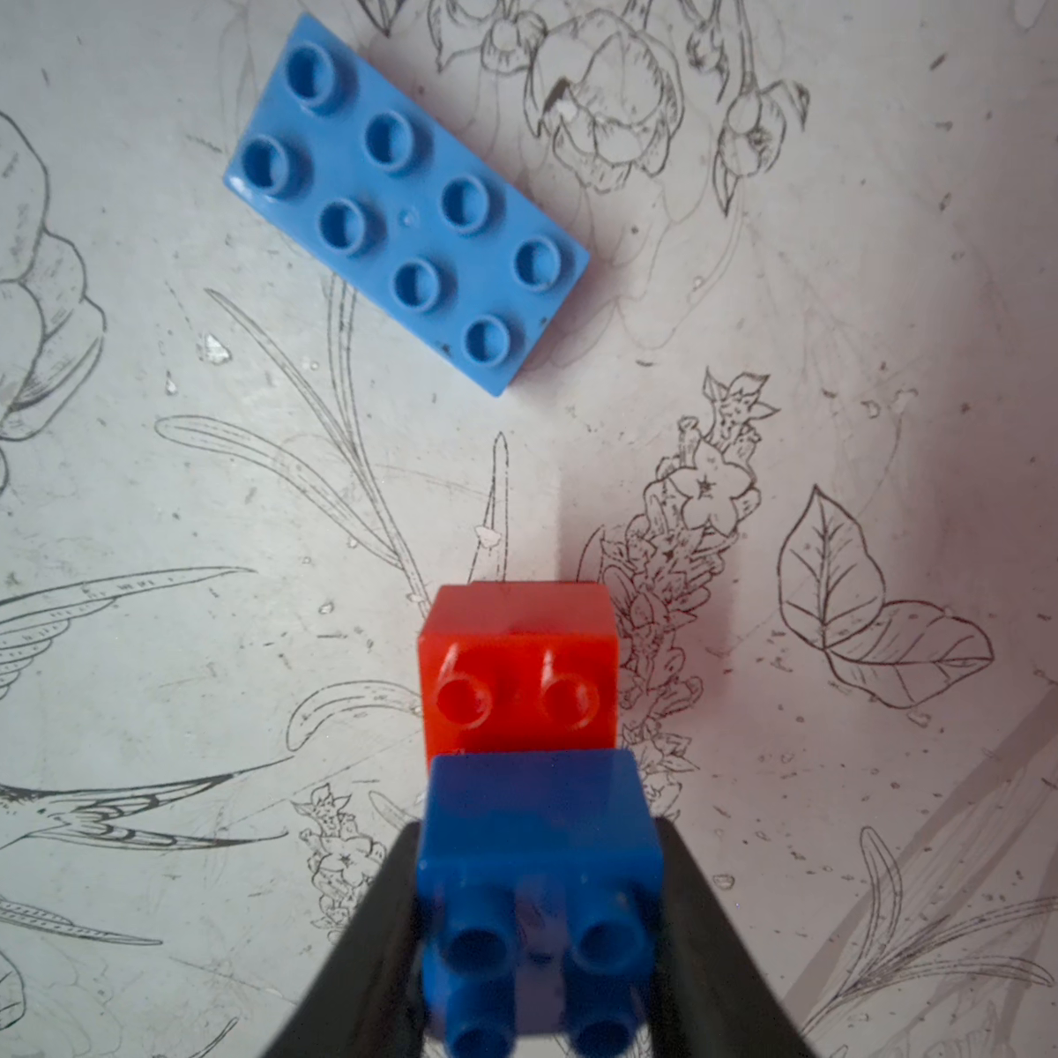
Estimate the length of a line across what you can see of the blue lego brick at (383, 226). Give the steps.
True span ≈ 3.1 cm
Edge pixels: (342, 277), (455, 139)
Apparent span = √((455 - 342)² + (277 - 139)²) = 178 px
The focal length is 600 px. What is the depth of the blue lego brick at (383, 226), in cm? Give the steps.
Depth = focal length · true span / apparent span = 600 · 3.1 / 178 = 10.4 cm
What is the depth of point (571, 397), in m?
0.14
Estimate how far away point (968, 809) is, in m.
0.17
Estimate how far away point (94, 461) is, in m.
0.15
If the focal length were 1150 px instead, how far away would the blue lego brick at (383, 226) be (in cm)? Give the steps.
Depth = focal length · true span / apparent span = 1150 · 3.1 / 178 = 20.0 cm
